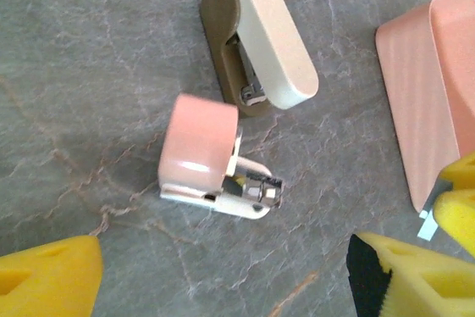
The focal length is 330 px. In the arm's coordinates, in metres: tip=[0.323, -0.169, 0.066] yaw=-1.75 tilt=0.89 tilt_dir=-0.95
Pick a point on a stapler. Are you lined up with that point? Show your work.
Stapler: at (266, 69)
Where the gripper would land if lowered vertically: (138, 229)
Offset right in the picture ≈ 0.042 m
Offset up in the picture ≈ 0.067 m
Picture right, in the arm's axes = (cos(yaw), sin(yaw)) = (cos(-1.75), sin(-1.75)) = (-0.178, -0.984)
Picture up, in the arm's axes = (-sin(yaw), cos(yaw)) = (0.984, -0.178)
Move = offset right · picture right + offset up · picture up = 0.042 · (-0.178, -0.984) + 0.067 · (0.984, -0.178) = (0.058, -0.053) m
Goal = tip + move = (0.323, -0.169) + (0.058, -0.053) = (0.381, -0.222) m
Distance to move = √(0.058² + (-0.053)²) = 0.079 m
Lined up (within 0.02 m)? 0.079 ≥ 0.02, so no
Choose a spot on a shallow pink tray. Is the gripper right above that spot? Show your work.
Shallow pink tray: at (433, 48)
Where the gripper would land if lowered vertically: (138, 229)
Offset right in the picture ≈ 0.197 m
Offset up in the picture ≈ 0.108 m
Picture right, in the arm's axes = (cos(yaw), sin(yaw)) = (cos(-1.75), sin(-1.75)) = (-0.178, -0.984)
Picture up, in the arm's axes = (-sin(yaw), cos(yaw)) = (0.984, -0.178)
Move = offset right · picture right + offset up · picture up = 0.197 · (-0.178, -0.984) + 0.108 · (0.984, -0.178) = (0.071, -0.213) m
Goal = tip + move = (0.323, -0.169) + (0.071, -0.213) = (0.394, -0.382) m
Distance to move = √(0.071² + (-0.213)²) = 0.225 m
Lined up (within 0.02 m)? 0.225 ≥ 0.02, so no
